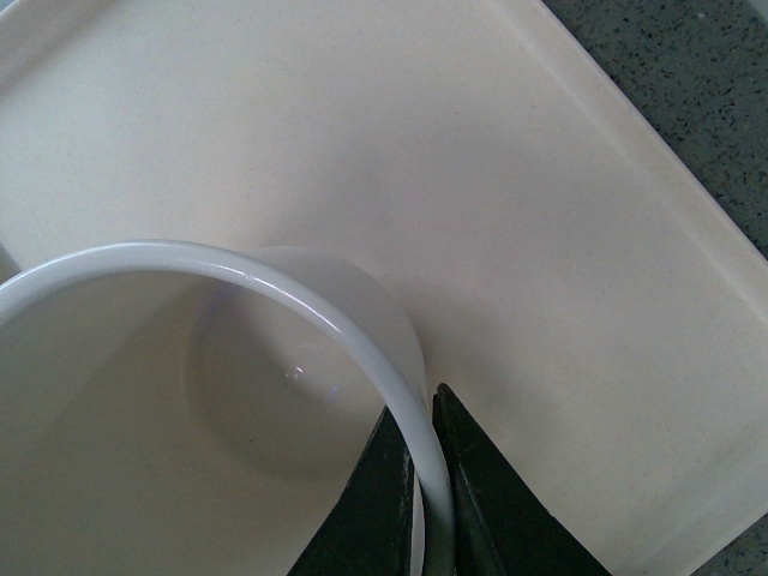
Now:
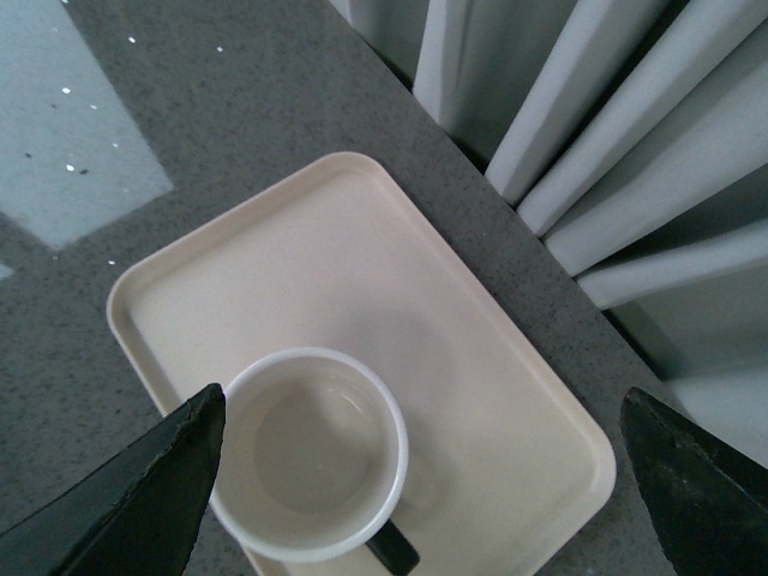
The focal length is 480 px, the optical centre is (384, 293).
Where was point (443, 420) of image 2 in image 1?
[515, 323]
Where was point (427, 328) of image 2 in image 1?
[483, 155]
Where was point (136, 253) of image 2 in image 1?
out of view
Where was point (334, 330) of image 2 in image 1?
[308, 172]
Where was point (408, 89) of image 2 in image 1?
out of view
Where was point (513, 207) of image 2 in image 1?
out of view
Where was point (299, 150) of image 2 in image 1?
out of view
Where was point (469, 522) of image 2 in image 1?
[563, 493]
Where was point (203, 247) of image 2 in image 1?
[52, 31]
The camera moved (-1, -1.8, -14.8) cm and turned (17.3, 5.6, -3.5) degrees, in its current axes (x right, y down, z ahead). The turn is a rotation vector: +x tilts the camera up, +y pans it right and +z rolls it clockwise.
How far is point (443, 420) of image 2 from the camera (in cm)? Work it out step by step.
In image 1: (515, 323)
Lens distortion: small
Without the rotation = (515, 323) rotated by (-17.3, -5.6, 3.5) degrees = (466, 481)
Shift in y = 481 − 420 = 61 px
Pixels from centre = 481 − 293 = 188 px
Depth = (focal length × move down − pixels from centre × move ahead) ÷ shift = (480 × (-1.8) − 188 × (-14.8)) ÷ 61 = (-864 − (-2782.4)) ÷ 61 = 1918.4 ÷ 61 = 31.4 cm
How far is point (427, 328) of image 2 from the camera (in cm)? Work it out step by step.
In image 1: (483, 155)
Lens distortion: small
Without the rotation = (483, 155) rotated by (-17.3, -5.6, 3.5) degrees = (435, 309)
Shift in y = 309 − 328 = -19 px
Pixels from centre = 309 − 293 = 16 px
Depth = (focal length × move down − pixels from centre × move ahead) ÷ shift = (480 × (-1.8) − 16 × (-14.8)) ÷ (-19) = (-864 − (-236.8)) ÷ (-19) = -627.2 ÷ (-19) = 33.0 cm
